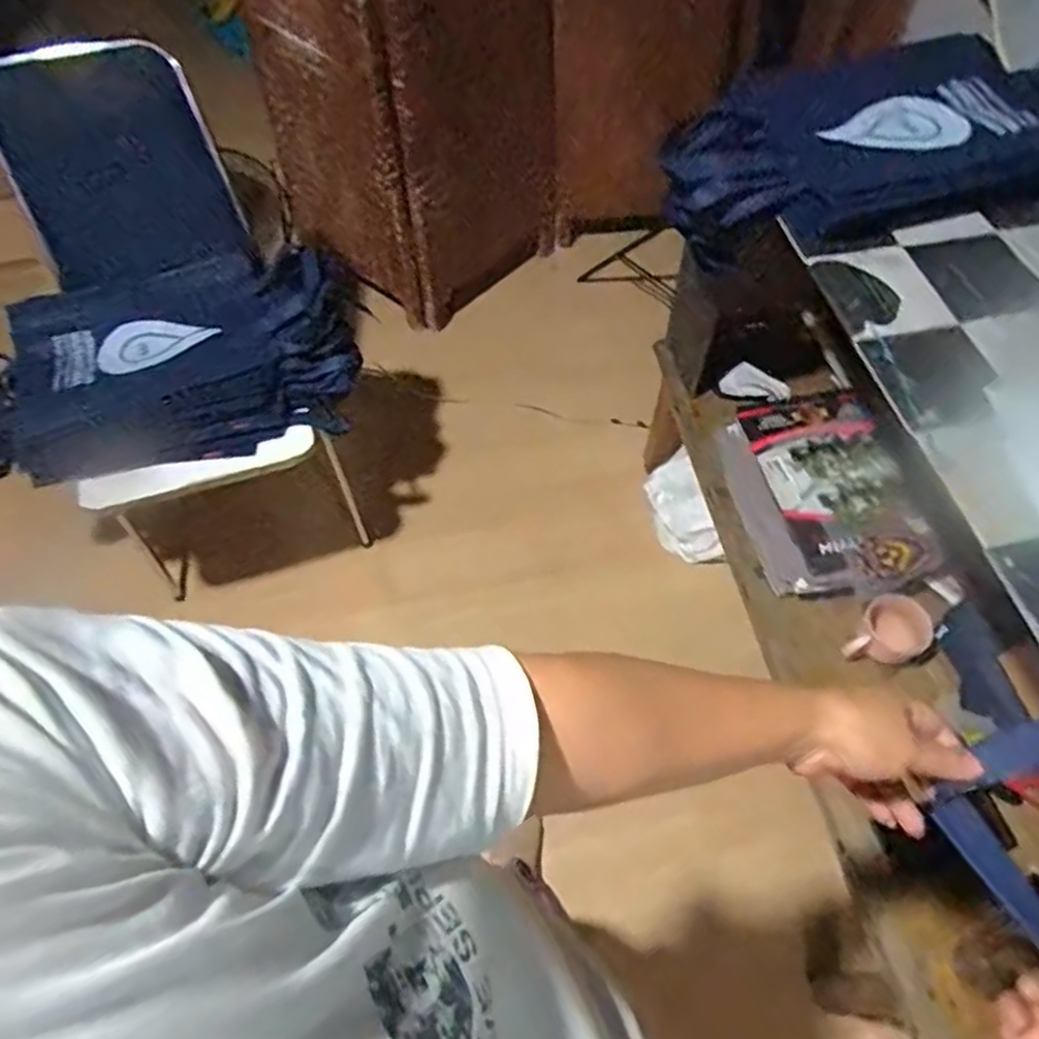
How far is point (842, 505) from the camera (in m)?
1.119
